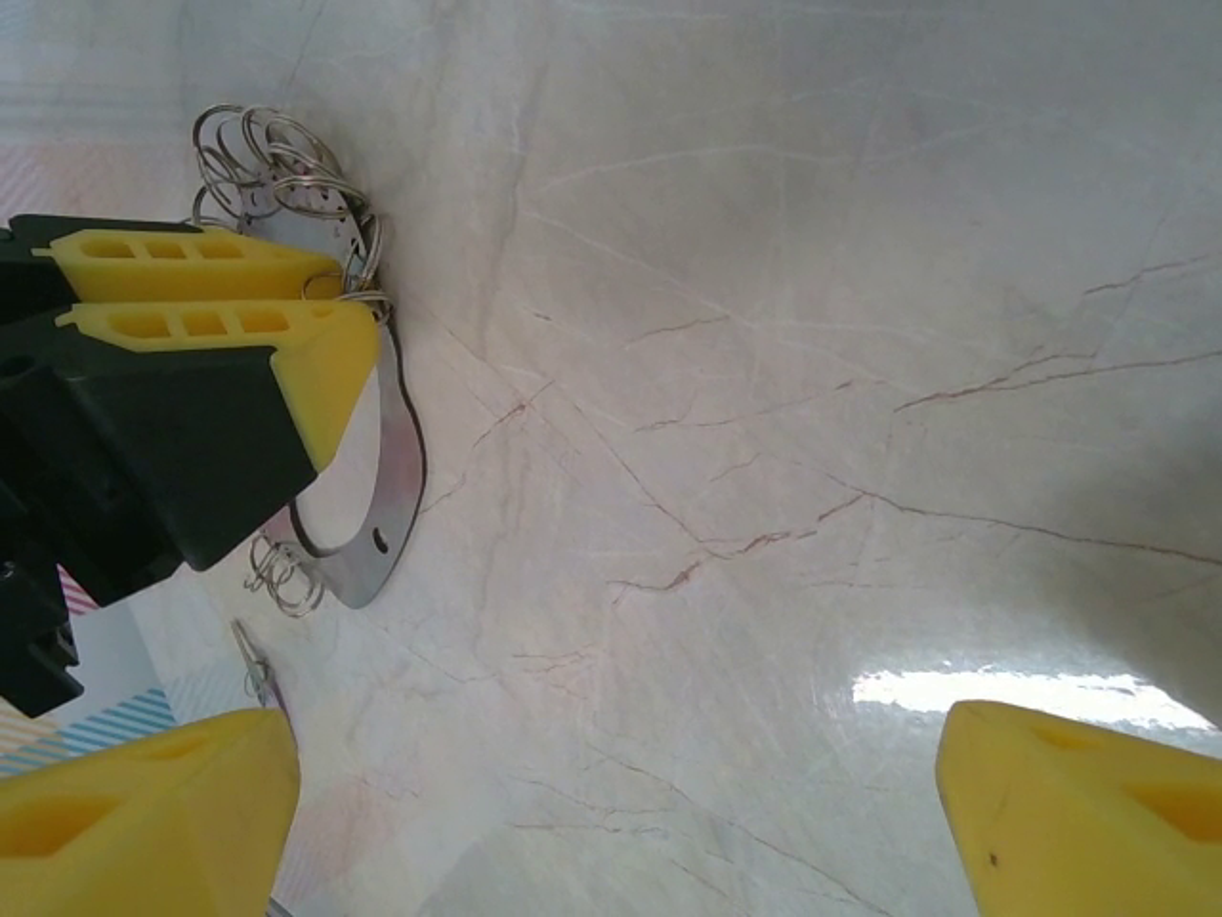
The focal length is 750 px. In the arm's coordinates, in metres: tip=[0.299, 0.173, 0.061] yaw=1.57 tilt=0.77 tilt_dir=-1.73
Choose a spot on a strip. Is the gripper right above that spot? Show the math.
Strip: at (392, 478)
Where the gripper would land: (824, 589)
Offset right in the image ≈ -0.140 m
Offset up in the image ≈ -0.015 m (as if seen from straight overhead; perspective puts the point's pixel above the landing spot)
Image right, in the arm's axes = (cos(yaw), sin(yaw)) = (cos(1.57), sin(1.57)) = (0.001, 1.000)
Image up, in the arm's axes = (-sin(yaw), cos(yaw)) = (-1.000, 0.001)
Move = offset right × image right + offset up × image up = -0.140 × (0.001, 1.000) + (-0.015) × (-1.000, 0.001) = (0.015, -0.140) m
Goal = tip + move = (0.299, 0.173) + (0.015, -0.140) = (0.314, 0.033) m
Length of the move = √(0.015² + (-0.140)²) = 0.141 m
Lined up (within 0.02 m)? 0.141 ≥ 0.02, so no
